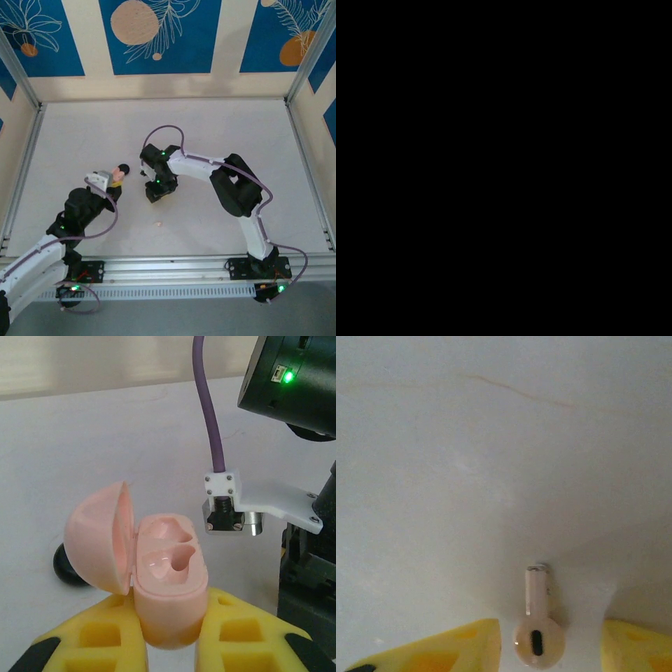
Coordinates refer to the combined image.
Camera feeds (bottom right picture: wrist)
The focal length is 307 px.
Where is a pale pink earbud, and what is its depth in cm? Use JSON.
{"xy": [537, 633], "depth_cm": 8.9}
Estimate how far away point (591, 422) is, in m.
0.068
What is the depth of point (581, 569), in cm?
8.5
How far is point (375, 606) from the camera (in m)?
0.117
